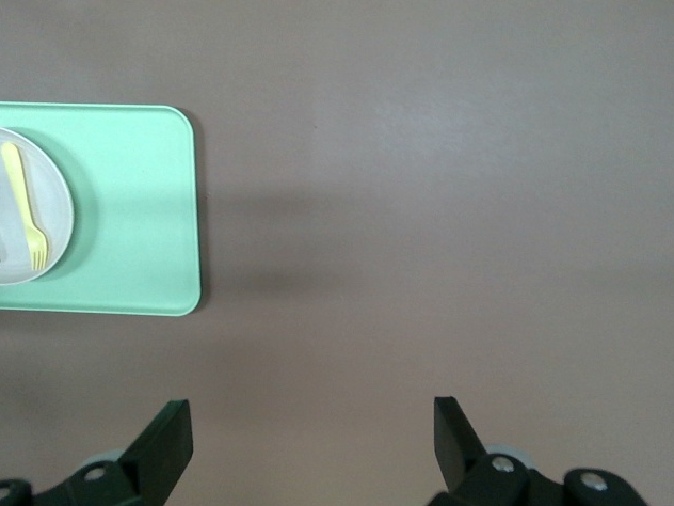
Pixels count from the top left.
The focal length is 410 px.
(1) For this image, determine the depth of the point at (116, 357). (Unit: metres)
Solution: 0.58 metres
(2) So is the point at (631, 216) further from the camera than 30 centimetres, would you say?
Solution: yes
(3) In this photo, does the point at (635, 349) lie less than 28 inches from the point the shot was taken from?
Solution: yes
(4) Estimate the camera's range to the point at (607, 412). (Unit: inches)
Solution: 22 inches
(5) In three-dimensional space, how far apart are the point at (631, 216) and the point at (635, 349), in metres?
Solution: 0.18 metres
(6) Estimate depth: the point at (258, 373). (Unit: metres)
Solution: 0.57 metres
